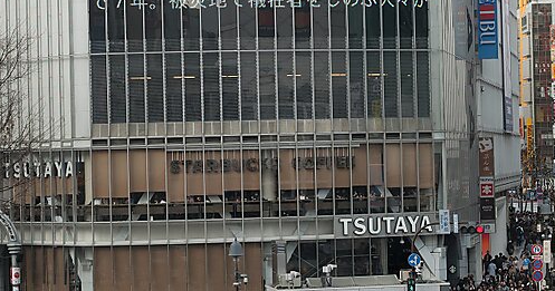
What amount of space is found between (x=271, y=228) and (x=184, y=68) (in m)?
7.29

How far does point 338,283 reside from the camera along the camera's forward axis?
169 feet

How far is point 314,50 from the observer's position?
207ft

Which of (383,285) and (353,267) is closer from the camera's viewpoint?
(383,285)

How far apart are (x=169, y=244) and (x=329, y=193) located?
22.5ft

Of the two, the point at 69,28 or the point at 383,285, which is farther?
the point at 69,28

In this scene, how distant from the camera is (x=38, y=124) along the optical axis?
63322mm

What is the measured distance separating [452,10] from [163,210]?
1583cm

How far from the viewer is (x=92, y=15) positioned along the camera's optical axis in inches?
2469

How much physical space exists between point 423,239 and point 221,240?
881 centimetres

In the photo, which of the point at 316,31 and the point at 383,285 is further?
the point at 316,31

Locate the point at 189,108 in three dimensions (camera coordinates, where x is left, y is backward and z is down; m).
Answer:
(3.53, -62.63, -1.48)

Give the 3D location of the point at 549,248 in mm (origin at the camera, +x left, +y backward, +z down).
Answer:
(-12108, -68504, 4572)

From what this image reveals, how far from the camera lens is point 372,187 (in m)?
64.0

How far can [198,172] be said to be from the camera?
205 feet

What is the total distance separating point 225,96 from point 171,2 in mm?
4309

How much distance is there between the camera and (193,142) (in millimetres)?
62584

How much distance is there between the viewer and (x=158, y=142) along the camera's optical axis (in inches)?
2463

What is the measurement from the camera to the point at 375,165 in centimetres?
6400

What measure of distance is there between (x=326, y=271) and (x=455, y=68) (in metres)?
13.3

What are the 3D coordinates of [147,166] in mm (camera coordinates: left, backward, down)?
(5166, -62574, 848)
